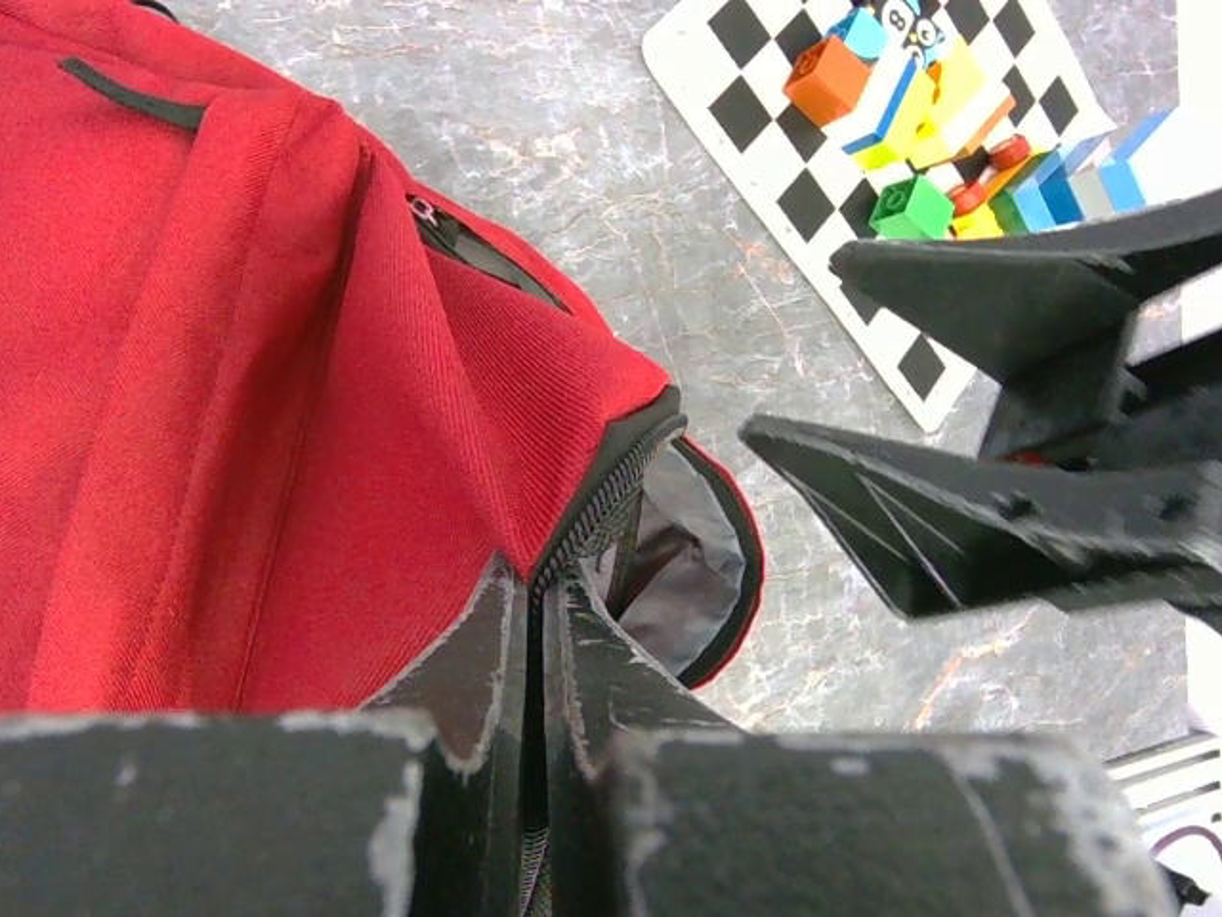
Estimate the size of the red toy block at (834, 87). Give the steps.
Real size: about 4.7 cm
Edges: (801, 55), (853, 106)
Apparent size = sqrt((853 - 801)^2 + (106 - 55)^2) = 73 px
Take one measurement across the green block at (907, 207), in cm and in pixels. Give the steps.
Real size: about 5.1 cm
Edges: (875, 207), (953, 207)
Apparent size = 953 - 875 = 78 px
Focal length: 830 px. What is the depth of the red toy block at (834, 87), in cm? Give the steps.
Depth = focal length * real size / apparent size = 830 * 4.7 / 73 = 53.4 cm
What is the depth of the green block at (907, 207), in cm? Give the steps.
Depth = focal length * real size / apparent size = 830 * 5.1 / 78 = 54.3 cm
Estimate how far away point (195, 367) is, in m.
0.296
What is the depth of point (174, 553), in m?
0.288
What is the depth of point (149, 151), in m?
0.322
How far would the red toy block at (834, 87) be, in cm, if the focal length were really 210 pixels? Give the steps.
Depth = focal length * real size / apparent size = 210 * 4.7 / 73 = 13.5 cm
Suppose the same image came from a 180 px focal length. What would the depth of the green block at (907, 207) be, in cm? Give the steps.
Depth = focal length * real size / apparent size = 180 * 5.1 / 78 = 11.8 cm
